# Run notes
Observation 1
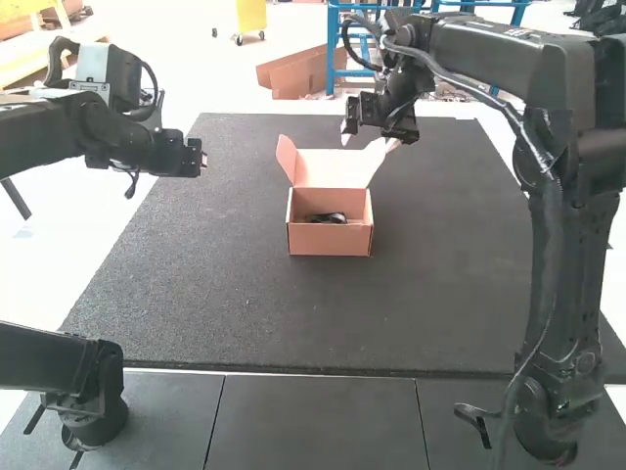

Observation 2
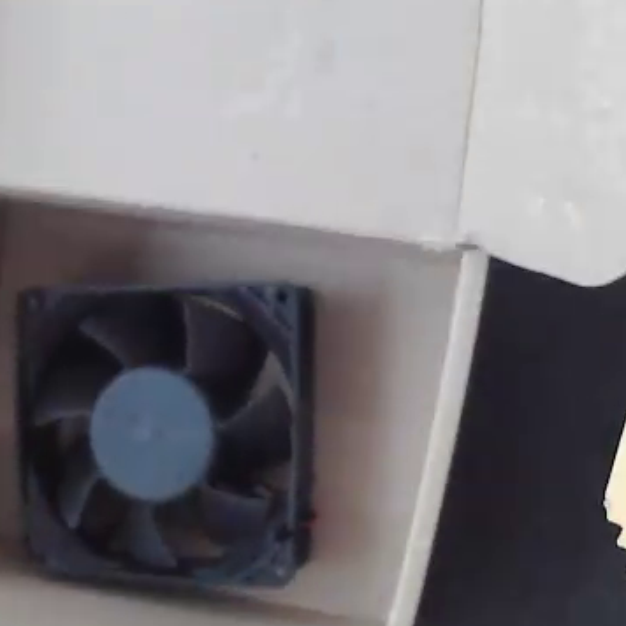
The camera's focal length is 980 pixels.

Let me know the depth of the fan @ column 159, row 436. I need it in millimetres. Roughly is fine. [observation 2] It's about 303 mm away.
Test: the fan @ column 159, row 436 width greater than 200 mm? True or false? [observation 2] False
